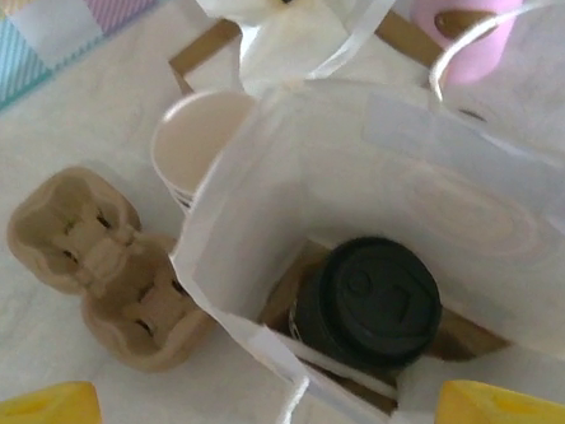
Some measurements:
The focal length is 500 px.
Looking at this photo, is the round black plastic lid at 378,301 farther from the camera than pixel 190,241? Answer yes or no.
yes

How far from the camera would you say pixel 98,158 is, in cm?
56.7 cm from the camera.

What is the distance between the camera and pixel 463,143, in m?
Depth: 0.244 m.

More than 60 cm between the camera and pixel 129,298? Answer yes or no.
no

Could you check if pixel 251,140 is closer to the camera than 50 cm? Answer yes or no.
yes

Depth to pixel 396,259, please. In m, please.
Its depth is about 0.331 m.

